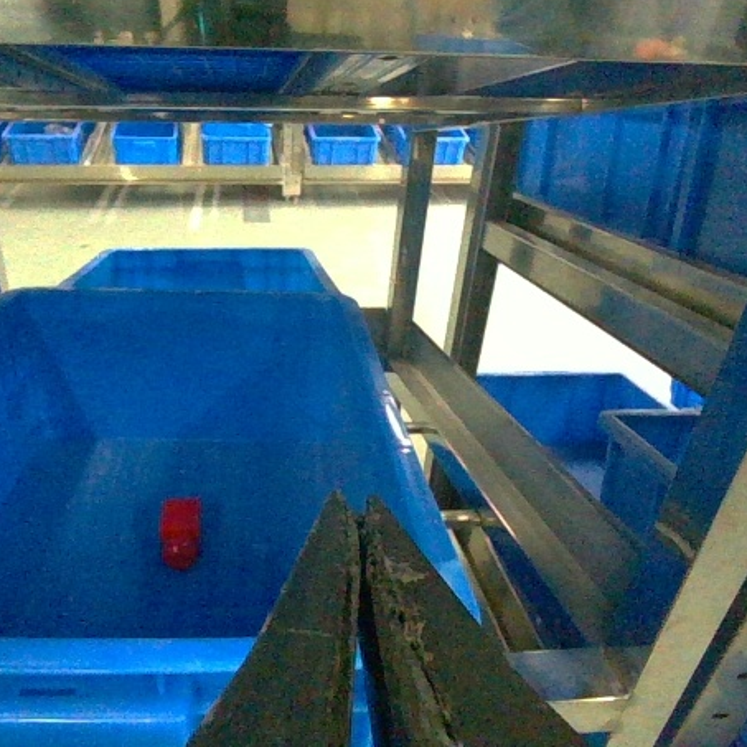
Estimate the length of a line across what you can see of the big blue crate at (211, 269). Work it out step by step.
Actual span ≈ 32.3 cm
Opposite edges: (83, 267), (324, 271)
Span in the image = √((324 - 83)² + (271 - 267)²) = 241 px
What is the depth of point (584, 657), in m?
0.450
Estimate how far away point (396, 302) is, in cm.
105.1
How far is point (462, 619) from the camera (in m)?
0.074
